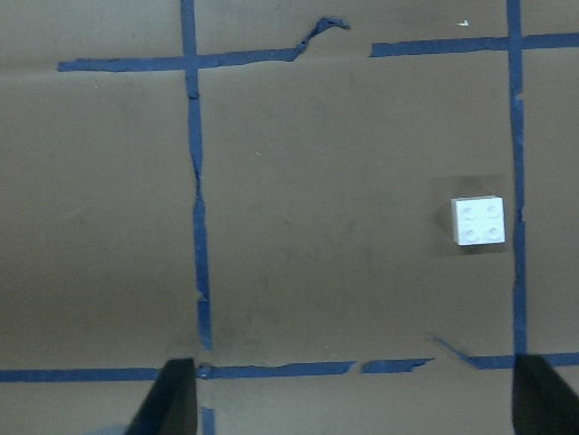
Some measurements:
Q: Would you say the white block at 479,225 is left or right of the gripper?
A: Right, as far as I can tell.
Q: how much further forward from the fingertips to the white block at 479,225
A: Roughly 20.8 cm ahead of the tips.
